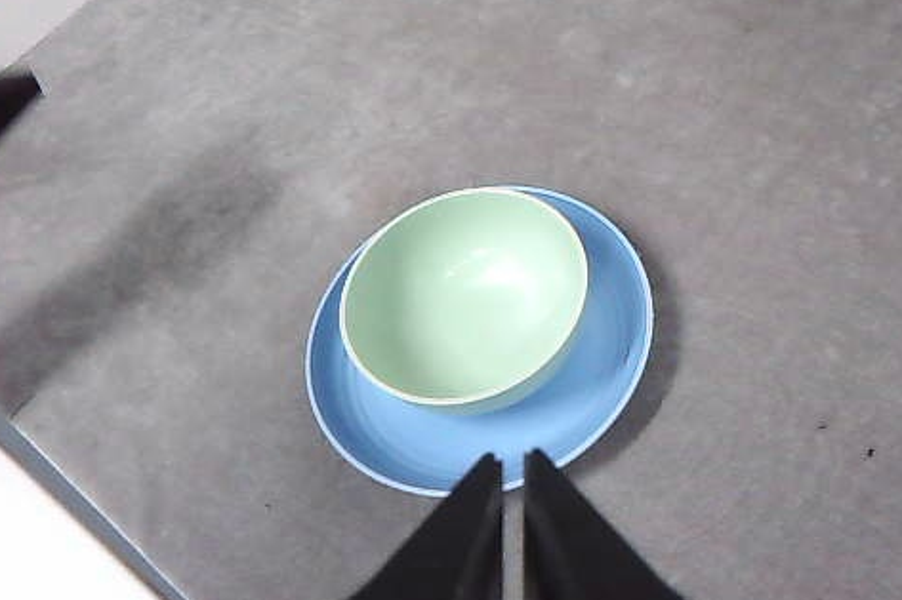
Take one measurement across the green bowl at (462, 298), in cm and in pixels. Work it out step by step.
Real size ≈ 13.2 cm
Opposite edges: (342, 300), (584, 300)
Size in the image = 584 − 342 = 242 px
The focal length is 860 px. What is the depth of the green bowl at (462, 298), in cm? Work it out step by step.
Depth = focal length × real size / size in the image = 860 × 13.2 / 242 = 46.9 cm
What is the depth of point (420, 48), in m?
0.656
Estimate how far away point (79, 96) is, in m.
0.717
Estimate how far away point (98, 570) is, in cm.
47.7
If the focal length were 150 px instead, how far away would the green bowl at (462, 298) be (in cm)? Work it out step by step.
Depth = focal length × real size / size in the image = 150 × 13.2 / 242 = 8.2 cm
